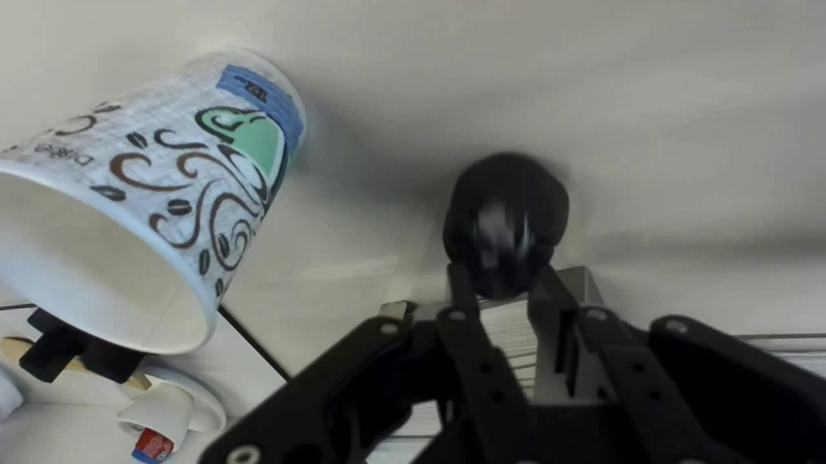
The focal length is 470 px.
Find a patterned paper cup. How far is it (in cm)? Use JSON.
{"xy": [139, 189], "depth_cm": 13.7}
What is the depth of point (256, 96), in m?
0.193
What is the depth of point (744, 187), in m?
0.198
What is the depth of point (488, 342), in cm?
10.7
